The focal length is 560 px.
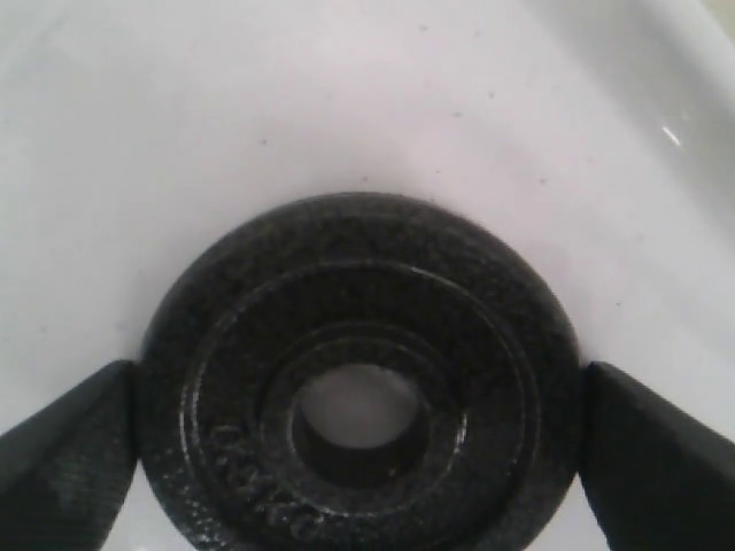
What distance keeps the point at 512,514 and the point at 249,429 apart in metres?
0.055

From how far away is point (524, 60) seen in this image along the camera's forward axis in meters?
0.106

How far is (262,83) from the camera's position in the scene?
107mm

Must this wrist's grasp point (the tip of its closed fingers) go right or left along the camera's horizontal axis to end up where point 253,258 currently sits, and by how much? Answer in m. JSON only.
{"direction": "left", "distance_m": 0.020}

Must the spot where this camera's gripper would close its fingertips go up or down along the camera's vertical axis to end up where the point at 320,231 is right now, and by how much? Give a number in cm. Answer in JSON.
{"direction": "up", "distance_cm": 3.6}

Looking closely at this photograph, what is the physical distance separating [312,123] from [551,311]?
57mm

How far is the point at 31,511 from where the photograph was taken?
0.080 m

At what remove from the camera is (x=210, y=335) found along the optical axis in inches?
4.15

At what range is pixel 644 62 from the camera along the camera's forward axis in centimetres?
10.4

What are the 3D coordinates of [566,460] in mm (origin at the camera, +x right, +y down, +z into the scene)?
(40, 41, 113)

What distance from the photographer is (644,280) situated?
0.117m

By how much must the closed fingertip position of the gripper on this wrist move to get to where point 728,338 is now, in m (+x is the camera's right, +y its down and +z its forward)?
(0.077, -0.014, 0.000)

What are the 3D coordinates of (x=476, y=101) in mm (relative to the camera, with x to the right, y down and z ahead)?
(21, -29, 108)

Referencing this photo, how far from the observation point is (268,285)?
0.337 ft

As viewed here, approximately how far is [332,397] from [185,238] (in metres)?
0.044

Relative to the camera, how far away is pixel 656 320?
0.119m

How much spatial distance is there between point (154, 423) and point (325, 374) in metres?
0.034

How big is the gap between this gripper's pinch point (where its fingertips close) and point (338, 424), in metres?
0.031

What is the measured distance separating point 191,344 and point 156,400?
0.013m

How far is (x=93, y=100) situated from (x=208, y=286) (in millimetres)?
42

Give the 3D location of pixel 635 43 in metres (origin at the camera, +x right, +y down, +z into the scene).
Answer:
(0.049, -0.038, 0.103)

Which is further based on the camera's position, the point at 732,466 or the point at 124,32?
the point at 124,32

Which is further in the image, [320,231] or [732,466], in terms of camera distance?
[320,231]

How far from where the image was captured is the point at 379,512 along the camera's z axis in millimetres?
87
